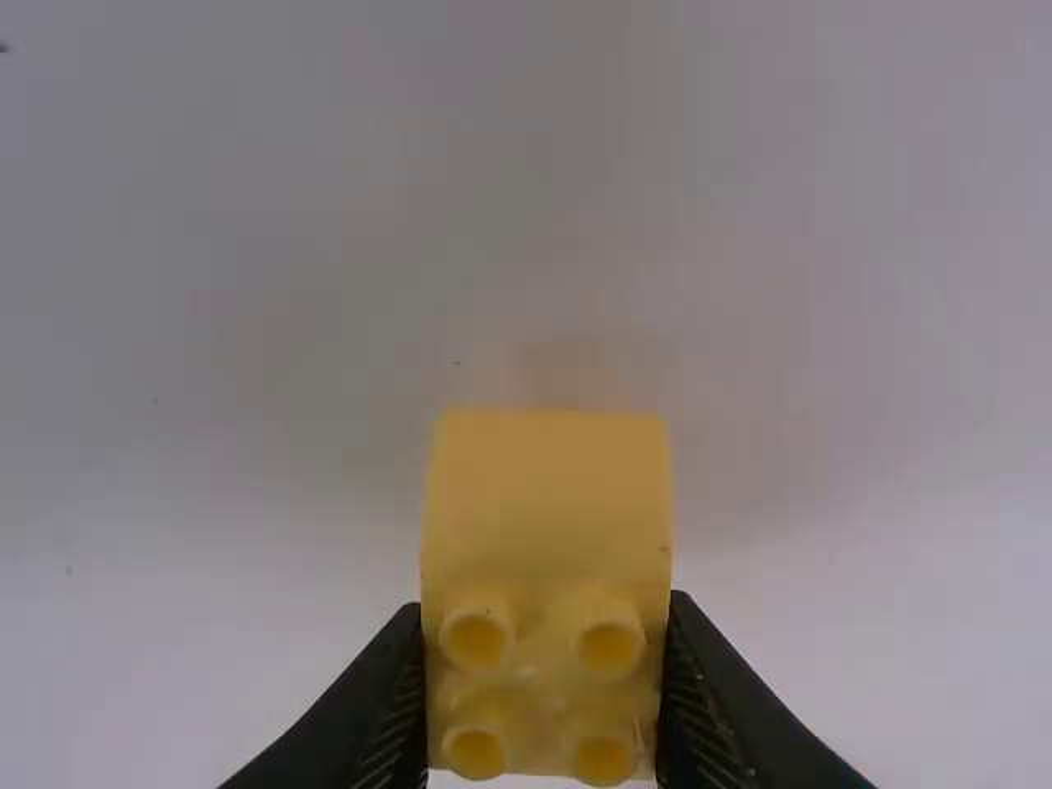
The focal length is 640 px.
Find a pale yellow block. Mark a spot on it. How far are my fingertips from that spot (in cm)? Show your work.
Where the fingertips would meet: at (543, 633), depth ≈ 9.5 cm
Pale yellow block: at (546, 558), depth ≈ 7.9 cm
Forward = object depth - fingertip depth = 7.9 - 9.5 = -1.6 cm
Right of the fingertips ≈ 0.0 cm
Down from the fingertips ≈ -1.5 cm
Straight-line distance = sqrt(forward^2 + right^2 + down^2) = sqrt((-1.6)^2 + 0.0^2 + (-1.5)^2) = 2.2 cm
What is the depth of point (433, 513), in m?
0.081
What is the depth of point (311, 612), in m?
0.127
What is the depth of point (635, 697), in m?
0.083
